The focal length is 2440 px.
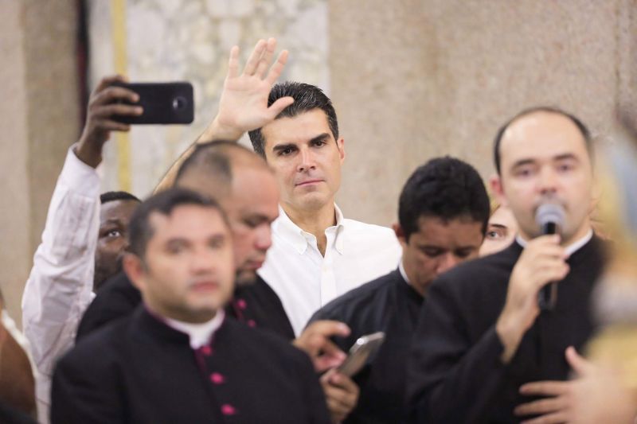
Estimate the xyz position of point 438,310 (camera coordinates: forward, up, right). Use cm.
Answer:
(586, -24, 29)

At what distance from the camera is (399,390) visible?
6.33 m

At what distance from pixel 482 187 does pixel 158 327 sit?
1.66m

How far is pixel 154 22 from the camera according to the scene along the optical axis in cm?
1163

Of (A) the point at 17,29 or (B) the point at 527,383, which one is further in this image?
(A) the point at 17,29

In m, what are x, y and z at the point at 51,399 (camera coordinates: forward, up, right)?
(5.28, -0.41, -0.58)

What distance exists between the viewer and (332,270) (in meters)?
8.13

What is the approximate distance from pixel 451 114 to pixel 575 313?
572 cm

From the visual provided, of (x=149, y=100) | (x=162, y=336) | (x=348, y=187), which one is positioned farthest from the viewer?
(x=348, y=187)

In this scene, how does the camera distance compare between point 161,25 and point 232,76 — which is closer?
point 232,76

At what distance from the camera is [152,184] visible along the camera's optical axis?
11868 mm

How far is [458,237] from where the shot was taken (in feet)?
21.3

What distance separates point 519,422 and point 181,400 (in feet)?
2.85

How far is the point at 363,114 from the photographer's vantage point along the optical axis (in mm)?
11485

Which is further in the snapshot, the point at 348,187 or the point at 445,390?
the point at 348,187

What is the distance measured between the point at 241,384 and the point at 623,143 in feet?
3.31

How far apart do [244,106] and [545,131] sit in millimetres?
1364

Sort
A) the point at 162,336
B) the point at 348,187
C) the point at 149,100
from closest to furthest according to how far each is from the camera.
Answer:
the point at 162,336 → the point at 149,100 → the point at 348,187

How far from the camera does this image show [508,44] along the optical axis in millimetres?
11101

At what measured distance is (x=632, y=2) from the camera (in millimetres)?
10183

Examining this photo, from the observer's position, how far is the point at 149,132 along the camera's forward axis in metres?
11.9

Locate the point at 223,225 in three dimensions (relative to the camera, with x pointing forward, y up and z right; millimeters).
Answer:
(5458, -30, -213)

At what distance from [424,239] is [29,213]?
6.42 meters
